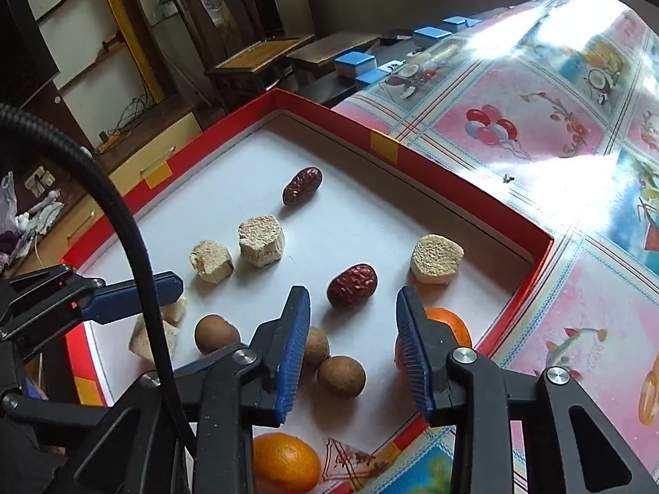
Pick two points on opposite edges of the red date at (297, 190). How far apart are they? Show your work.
True size ≈ 3.3 cm
Edge pixels: (285, 204), (318, 168)
Size in pixels = √((318 - 285)² + (204 - 168)²) = 49 px
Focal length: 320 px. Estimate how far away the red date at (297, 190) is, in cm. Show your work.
Depth = focal length × true size / size in pixels = 320 × 3.3 / 49 = 21.6 cm
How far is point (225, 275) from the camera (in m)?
0.181
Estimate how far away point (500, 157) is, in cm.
22.3
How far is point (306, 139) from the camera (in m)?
0.257
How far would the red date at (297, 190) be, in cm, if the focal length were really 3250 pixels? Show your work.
Depth = focal length × true size / size in pixels = 3250 × 3.3 / 49 = 218.9 cm
